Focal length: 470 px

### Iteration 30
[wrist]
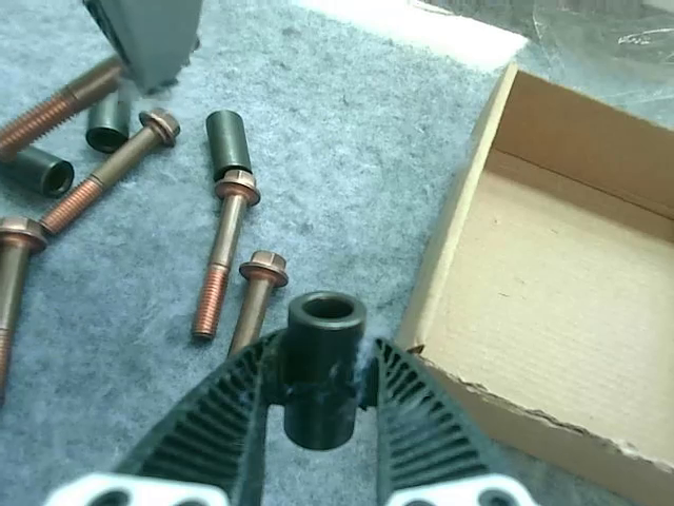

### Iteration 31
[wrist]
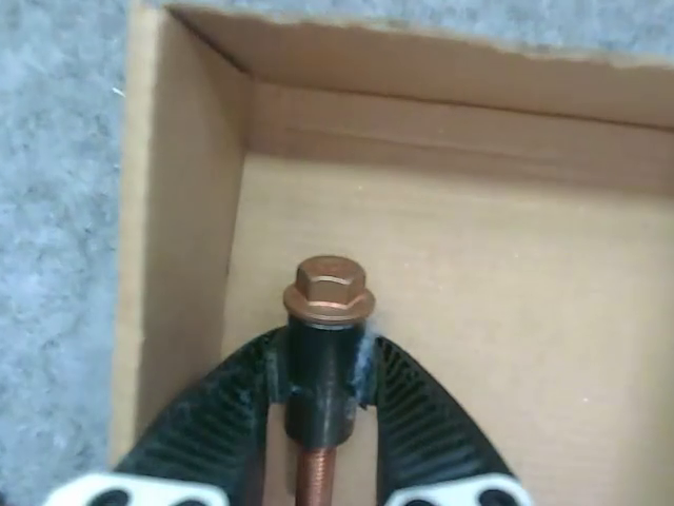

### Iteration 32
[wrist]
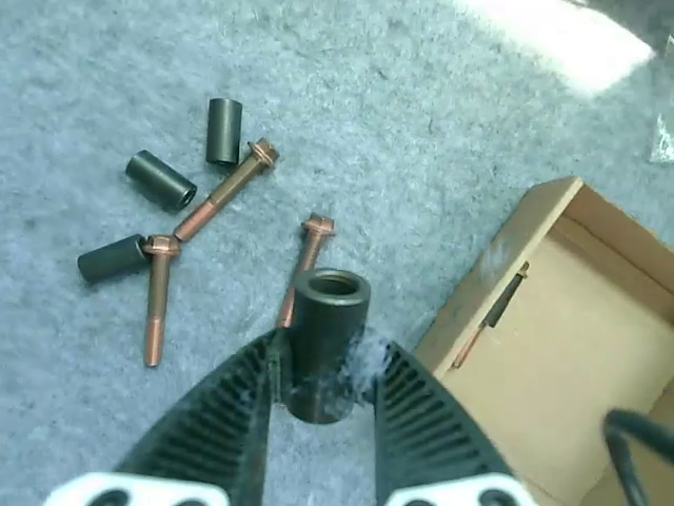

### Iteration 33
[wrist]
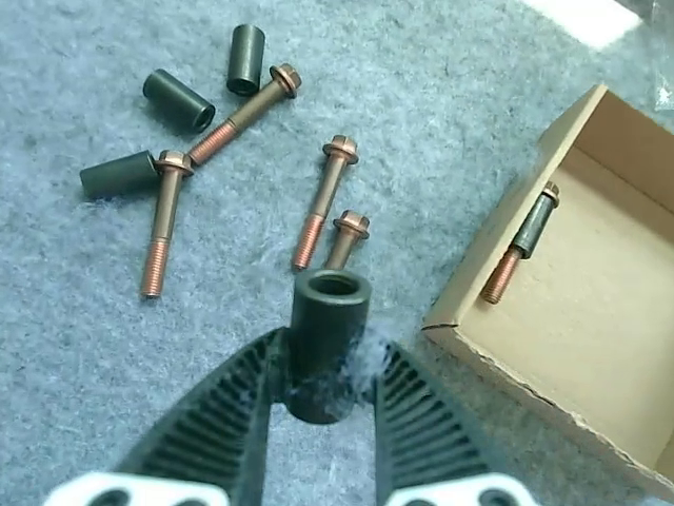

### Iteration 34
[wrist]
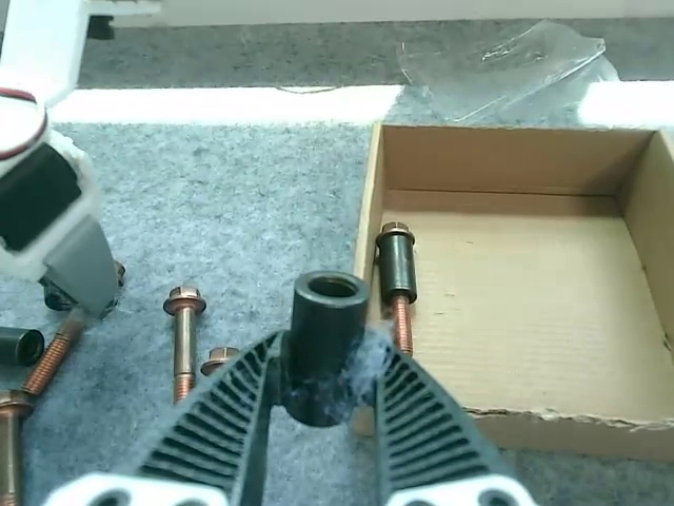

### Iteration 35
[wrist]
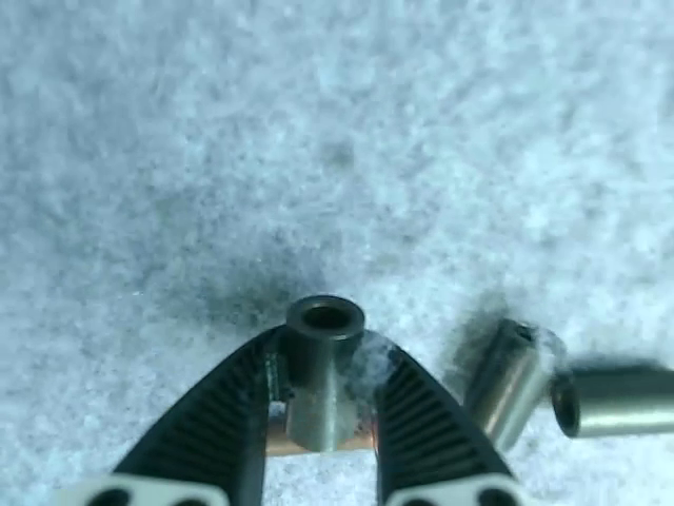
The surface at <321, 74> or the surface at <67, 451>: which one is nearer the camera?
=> The surface at <321, 74>
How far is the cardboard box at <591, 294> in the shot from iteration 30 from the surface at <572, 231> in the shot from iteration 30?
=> 1.4in
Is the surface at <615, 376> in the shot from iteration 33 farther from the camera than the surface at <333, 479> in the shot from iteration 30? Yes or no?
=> Yes
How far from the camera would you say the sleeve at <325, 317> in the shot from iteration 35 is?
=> 4.4in
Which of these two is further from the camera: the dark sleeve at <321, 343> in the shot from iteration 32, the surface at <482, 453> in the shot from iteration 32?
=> The dark sleeve at <321, 343> in the shot from iteration 32
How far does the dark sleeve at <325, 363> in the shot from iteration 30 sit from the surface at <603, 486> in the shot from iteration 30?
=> 5.5in
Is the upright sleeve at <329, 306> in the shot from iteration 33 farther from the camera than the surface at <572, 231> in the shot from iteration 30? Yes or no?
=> No
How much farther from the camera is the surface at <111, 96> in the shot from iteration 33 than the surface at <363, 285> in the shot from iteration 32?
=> 5.7in
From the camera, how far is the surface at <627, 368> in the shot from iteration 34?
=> 8.6in
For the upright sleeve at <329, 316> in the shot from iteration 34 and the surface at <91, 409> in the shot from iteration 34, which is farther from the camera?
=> The surface at <91, 409> in the shot from iteration 34
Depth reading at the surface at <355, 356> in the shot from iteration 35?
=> 4.2in
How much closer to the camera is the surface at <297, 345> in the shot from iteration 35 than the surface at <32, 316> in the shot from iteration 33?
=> 4.8in
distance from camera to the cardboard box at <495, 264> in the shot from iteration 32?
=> 10.1in
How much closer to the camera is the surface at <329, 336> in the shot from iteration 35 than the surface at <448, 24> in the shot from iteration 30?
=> 8.4in
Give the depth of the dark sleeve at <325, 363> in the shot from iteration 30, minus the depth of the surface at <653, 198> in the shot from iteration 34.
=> -5.4in
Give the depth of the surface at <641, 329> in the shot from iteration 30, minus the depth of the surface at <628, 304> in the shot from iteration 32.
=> -3.0in
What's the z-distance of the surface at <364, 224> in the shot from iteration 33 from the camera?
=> 9.7in
